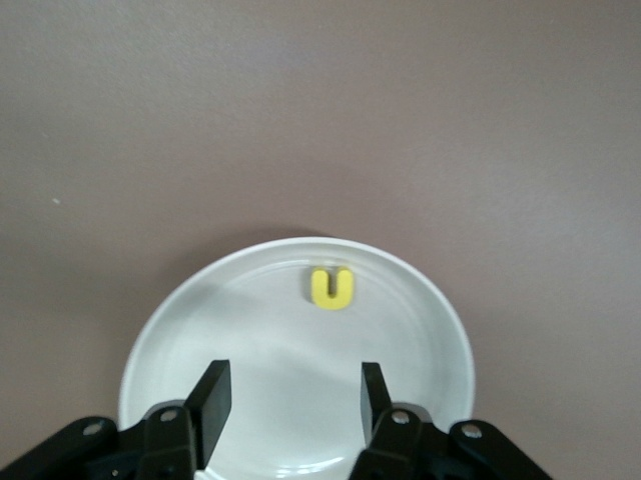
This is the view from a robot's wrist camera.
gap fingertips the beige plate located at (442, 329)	10.4 cm.
